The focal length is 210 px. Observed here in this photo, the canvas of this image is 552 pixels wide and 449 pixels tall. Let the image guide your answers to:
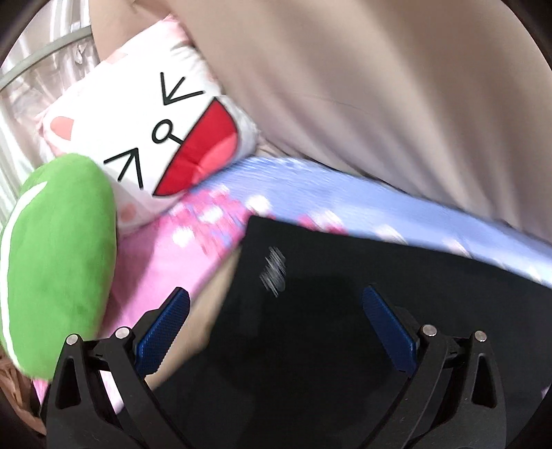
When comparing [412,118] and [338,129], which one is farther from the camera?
[338,129]

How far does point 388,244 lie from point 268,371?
19.1 centimetres

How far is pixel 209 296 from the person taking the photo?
8.26 inches

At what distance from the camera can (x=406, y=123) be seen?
22.1 cm

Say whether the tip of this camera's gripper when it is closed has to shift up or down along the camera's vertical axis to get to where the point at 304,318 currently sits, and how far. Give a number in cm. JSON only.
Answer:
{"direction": "down", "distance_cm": 5.1}

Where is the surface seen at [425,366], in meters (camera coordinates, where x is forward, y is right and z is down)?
(0.045, 0.050, 0.046)

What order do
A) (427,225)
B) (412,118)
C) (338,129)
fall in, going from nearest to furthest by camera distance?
(412,118) < (427,225) < (338,129)

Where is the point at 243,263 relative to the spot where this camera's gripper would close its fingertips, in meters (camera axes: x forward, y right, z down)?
(0.107, -0.034, 0.007)

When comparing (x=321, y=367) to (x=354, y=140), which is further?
(x=354, y=140)

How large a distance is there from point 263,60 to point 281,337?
358 mm

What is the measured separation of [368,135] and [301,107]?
0.111 m

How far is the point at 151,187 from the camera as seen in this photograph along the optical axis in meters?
0.268

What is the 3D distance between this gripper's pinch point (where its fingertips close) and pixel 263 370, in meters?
0.089

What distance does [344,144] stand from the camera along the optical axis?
31.0 centimetres

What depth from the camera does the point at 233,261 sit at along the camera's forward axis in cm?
24.0

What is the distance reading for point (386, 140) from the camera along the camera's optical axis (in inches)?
10.28

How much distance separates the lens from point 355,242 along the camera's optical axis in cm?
23.9

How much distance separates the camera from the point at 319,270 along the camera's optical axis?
0.219 meters

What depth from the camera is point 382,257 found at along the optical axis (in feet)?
0.716

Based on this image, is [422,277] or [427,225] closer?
[422,277]

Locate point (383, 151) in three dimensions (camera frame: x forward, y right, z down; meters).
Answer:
(0.279, 0.166, -0.114)

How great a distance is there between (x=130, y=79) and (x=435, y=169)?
462 millimetres

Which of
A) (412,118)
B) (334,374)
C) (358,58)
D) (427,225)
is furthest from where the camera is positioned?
(427,225)

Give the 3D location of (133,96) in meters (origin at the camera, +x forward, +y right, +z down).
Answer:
(0.203, -0.191, -0.176)

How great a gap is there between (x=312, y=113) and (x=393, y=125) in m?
0.124

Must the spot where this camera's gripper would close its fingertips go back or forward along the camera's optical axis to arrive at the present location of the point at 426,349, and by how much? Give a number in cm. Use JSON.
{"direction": "back", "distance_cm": 7.7}

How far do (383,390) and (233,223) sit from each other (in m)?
0.261
